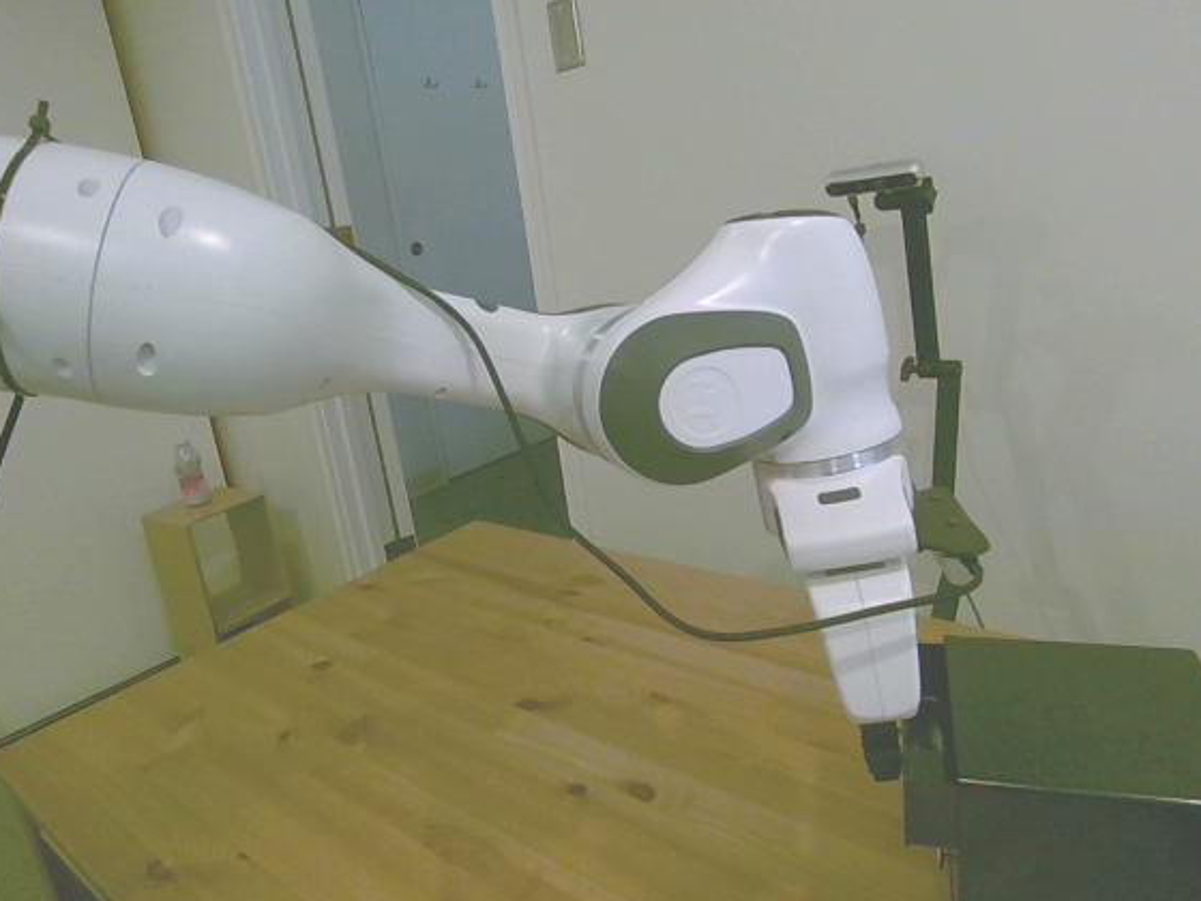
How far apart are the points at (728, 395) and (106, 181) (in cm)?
28.0
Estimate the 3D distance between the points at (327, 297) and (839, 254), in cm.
25.2
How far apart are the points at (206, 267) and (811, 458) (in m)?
0.301
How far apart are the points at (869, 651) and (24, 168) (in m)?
0.417
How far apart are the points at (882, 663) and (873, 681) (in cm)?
1.0
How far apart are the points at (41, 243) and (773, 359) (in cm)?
31.1
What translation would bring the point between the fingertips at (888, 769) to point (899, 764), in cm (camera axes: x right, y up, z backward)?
0.3, 0.7, 1.1
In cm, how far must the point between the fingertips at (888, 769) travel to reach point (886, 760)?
1.6
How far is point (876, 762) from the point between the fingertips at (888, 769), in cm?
1.7
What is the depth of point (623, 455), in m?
0.416
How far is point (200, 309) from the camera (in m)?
0.338
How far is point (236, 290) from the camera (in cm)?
34.3
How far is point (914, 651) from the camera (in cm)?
40.3
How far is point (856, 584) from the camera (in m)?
0.412
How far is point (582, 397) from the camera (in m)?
0.439
